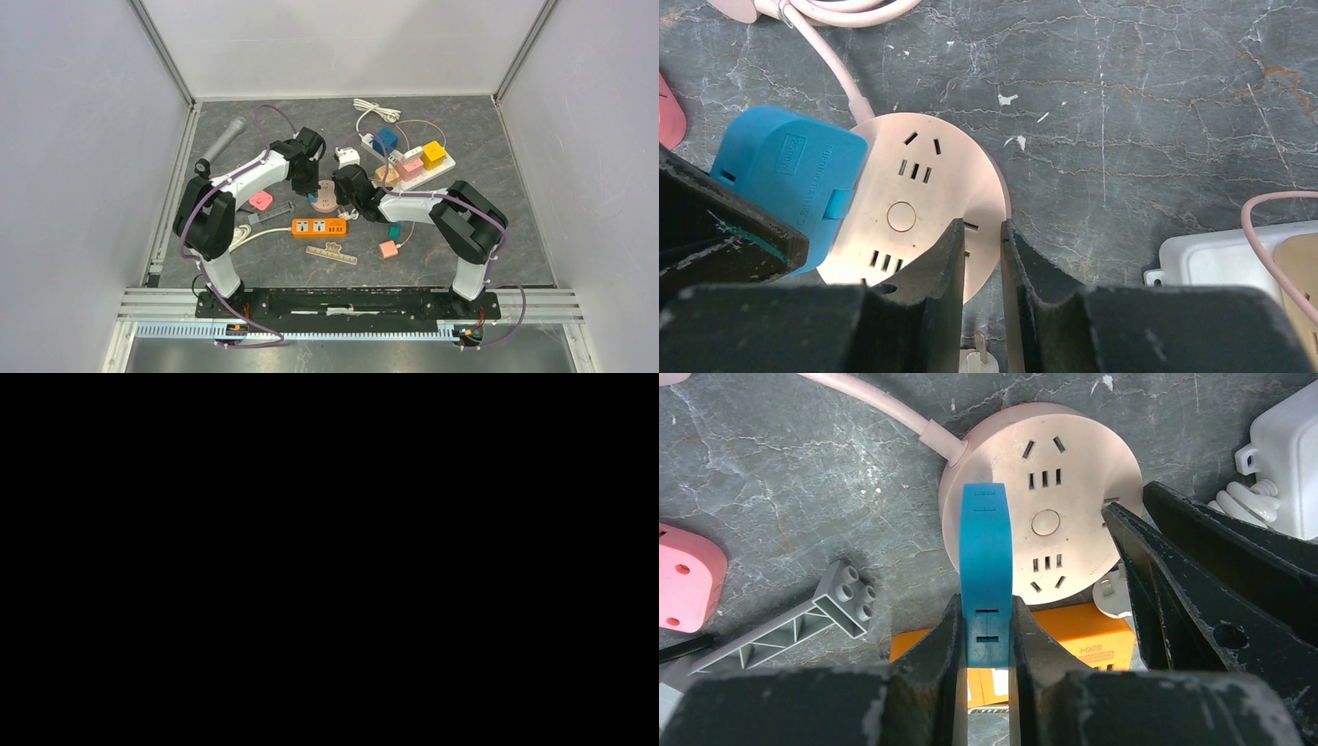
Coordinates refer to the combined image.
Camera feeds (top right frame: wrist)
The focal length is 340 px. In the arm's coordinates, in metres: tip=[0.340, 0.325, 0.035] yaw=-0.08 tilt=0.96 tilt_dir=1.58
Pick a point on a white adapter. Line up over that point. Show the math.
White adapter: pixel (1218, 256)
Spot straight below the gripper: (984, 224)
Error right in the image ≈ 0.097 m
Error up in the image ≈ -0.013 m
Image right, in the arm's axes = (cos(yaw), sin(yaw)) = (cos(-0.08), sin(-0.08)) = (0.997, -0.080)
Image up, in the arm's axes = (-sin(yaw), cos(yaw)) = (0.080, 0.997)
Move = error right * image right + error up * image up = 0.097 * (0.997, -0.080) + (-0.013) * (0.080, 0.997) = (0.096, -0.021) m
New position = tip + move = (0.340, 0.325) + (0.096, -0.021) = (0.436, 0.304) m
Length of the move = sqrt(0.096^2 + (-0.021)^2) = 0.098 m
Lined up before the move (within 0.02 m)? 0.098 >= 0.02, so no
